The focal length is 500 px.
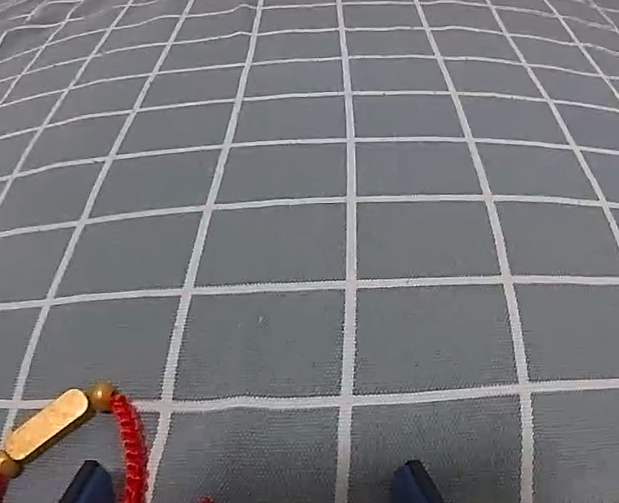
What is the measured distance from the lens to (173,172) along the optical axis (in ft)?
0.627

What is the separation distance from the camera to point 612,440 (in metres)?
0.114

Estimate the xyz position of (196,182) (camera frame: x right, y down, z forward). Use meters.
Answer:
(-0.042, -0.027, 0.187)

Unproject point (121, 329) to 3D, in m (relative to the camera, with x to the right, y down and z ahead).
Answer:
(-0.057, 0.023, 0.144)

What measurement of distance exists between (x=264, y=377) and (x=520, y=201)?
11.3 centimetres

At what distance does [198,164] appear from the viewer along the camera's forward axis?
0.194 meters

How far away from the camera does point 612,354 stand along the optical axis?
0.131 meters

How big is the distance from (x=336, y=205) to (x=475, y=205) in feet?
0.162

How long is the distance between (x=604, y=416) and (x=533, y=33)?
24.3 cm

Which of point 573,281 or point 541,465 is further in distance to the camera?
point 573,281

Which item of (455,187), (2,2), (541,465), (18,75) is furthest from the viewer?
(2,2)

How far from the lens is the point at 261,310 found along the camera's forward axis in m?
0.147

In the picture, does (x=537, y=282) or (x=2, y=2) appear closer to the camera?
(x=537, y=282)

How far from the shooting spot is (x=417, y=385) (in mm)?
129

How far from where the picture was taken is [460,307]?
144 mm

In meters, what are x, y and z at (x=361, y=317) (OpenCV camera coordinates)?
(0.015, 0.019, 0.144)

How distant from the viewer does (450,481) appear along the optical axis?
111mm

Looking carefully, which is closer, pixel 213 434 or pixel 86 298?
pixel 213 434

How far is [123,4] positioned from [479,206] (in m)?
0.296

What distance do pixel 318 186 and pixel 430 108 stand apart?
7.2cm

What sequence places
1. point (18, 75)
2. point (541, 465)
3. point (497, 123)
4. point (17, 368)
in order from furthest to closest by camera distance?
1. point (18, 75)
2. point (497, 123)
3. point (17, 368)
4. point (541, 465)

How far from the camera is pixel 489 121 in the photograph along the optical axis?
207 millimetres

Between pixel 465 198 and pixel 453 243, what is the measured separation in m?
0.024
